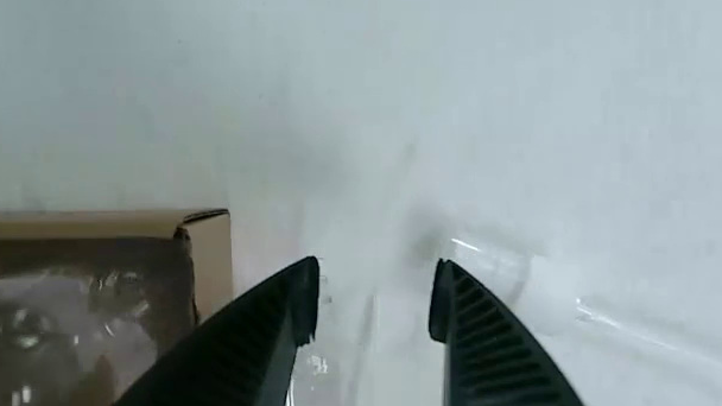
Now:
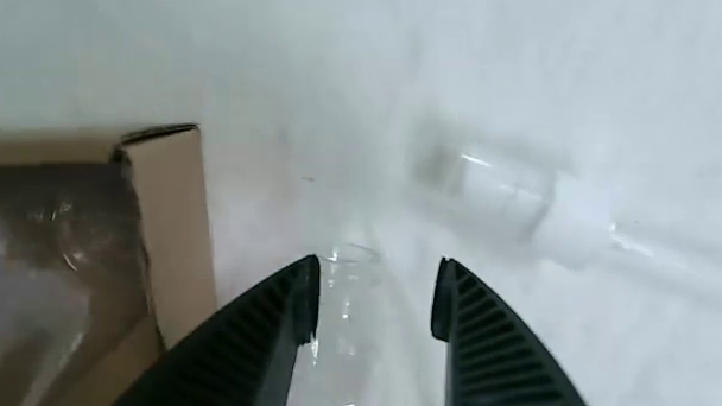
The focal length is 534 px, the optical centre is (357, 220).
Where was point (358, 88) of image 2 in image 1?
[362, 184]
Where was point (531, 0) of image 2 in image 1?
[501, 117]
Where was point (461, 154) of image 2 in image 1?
[450, 239]
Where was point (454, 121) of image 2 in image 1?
[442, 212]
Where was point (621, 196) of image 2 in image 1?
[586, 275]
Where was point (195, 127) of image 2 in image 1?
[227, 212]
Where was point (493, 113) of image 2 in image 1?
[474, 205]
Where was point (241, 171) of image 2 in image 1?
[262, 253]
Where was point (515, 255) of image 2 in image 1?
hidden
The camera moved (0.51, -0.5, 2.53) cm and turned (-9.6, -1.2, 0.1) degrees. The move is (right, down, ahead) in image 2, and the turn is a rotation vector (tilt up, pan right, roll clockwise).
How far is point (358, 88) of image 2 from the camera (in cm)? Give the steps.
Same point in image 1: (362, 184)
Lens distortion: small
Without the rotation = (362, 184) rotated by (9.6, 1.2, -0.1) degrees = (373, 92)
Shift in x = 373 − 358 = 15 px
Pixels from centre = 373 − 357 = 16 px
Depth = (focal length × move right − pixels from centre × move ahead) ÷ shift = (534 × 0.51 − 16 × 2.53) ÷ 15 = (272.34 − 40.48) ÷ 15 = 231.86 ÷ 15 = 15.5 cm
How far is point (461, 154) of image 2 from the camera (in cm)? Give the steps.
Same point in image 1: (450, 239)
Lens distortion: small
Without the rotation = (450, 239) rotated by (9.6, 1.2, -0.1) degrees = (462, 149)
Shift in y = 149 − 154 = -5 px, too small to triangulate
Depth ≈ 14.8 cm
